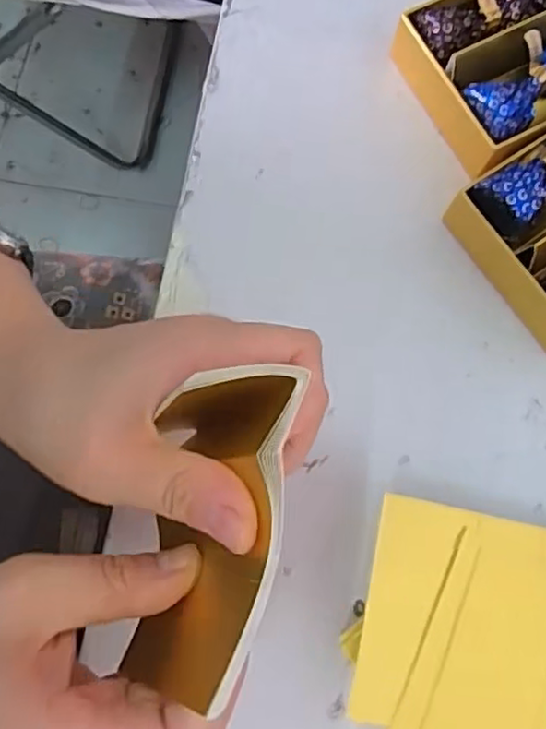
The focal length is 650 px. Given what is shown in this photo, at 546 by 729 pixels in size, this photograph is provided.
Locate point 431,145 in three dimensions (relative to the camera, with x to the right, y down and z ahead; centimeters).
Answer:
(8.4, -11.7, 32.9)

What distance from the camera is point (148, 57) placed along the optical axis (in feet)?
3.982

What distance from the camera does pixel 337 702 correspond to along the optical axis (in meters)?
0.277

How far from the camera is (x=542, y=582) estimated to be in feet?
0.878

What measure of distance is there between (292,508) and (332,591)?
0.121 feet

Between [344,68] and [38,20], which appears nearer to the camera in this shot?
[344,68]

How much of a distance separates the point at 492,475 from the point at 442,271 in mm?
99

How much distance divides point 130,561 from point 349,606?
4.24 inches

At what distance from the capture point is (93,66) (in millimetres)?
1215

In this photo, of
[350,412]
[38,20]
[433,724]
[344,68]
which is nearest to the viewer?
[433,724]

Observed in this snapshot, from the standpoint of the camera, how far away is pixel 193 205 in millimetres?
318

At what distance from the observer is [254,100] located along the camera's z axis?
332 mm

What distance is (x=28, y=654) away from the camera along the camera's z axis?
197 millimetres

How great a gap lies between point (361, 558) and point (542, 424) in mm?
104

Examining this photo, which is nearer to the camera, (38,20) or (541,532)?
(541,532)

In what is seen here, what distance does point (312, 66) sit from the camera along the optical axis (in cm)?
33.7

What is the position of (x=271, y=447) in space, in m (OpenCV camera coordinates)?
(0.000, 0.023, 0.192)

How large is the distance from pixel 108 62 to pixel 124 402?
1217 millimetres

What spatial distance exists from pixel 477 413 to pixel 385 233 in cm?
9.9

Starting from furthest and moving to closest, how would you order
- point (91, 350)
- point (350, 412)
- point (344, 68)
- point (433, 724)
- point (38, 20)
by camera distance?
1. point (38, 20)
2. point (344, 68)
3. point (350, 412)
4. point (433, 724)
5. point (91, 350)

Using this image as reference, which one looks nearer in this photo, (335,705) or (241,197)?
(335,705)

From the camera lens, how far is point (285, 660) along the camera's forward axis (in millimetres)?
279

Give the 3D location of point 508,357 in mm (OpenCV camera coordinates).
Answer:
(113, -5, 308)
